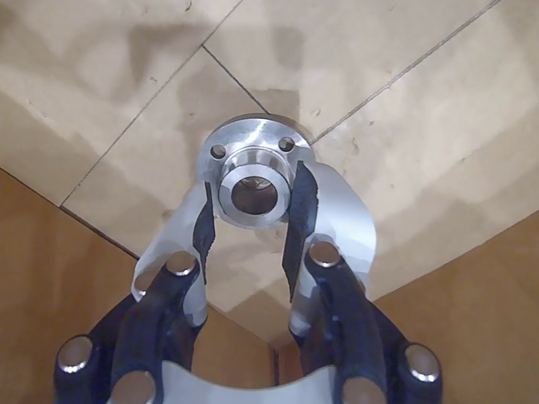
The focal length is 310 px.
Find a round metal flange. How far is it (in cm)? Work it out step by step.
Pixel: (248, 159)
Opposite edges: (225, 220), (276, 116)
Span in pixels = sqrt((276 - 225)**2 + (220 - 116)**2) = 116 px
Real span ~ 5.0 cm
Distance from the camera = focal length * real span / span in pixels = 310 * 5.0 / 116 = 13.4 cm
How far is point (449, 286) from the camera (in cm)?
16.3
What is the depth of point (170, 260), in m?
0.089
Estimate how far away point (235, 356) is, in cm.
19.2
